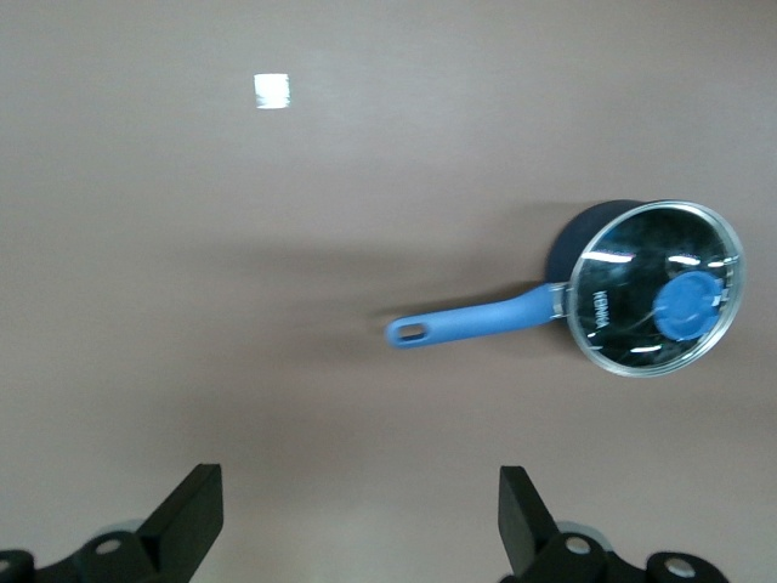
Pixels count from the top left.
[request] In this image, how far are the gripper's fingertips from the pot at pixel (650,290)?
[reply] About 371 millimetres
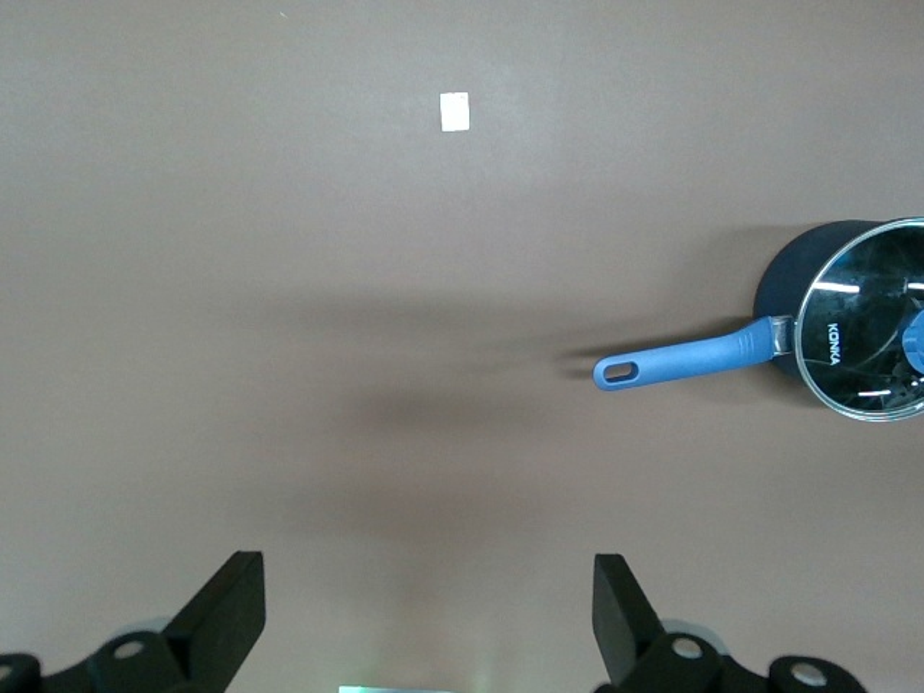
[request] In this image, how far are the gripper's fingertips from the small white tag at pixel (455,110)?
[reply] About 424 millimetres
